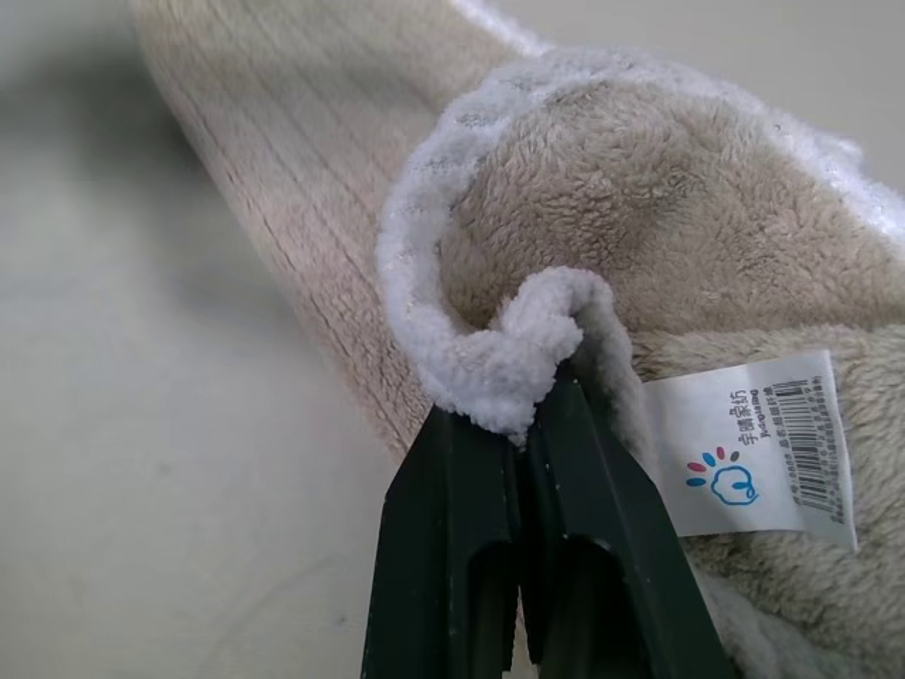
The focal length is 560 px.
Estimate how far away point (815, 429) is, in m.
0.084
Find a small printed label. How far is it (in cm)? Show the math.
Location: (751, 453)
Endpoints: (738, 365), (762, 530)
Size in the image = sqrt((762 - 738)^2 + (530 - 365)^2) = 167 px
True size: about 2.6 cm
Depth = focal length * true size / size in the image = 560 * 2.6 / 167 = 8.7 cm
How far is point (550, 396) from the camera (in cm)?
6.9
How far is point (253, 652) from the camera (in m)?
0.113
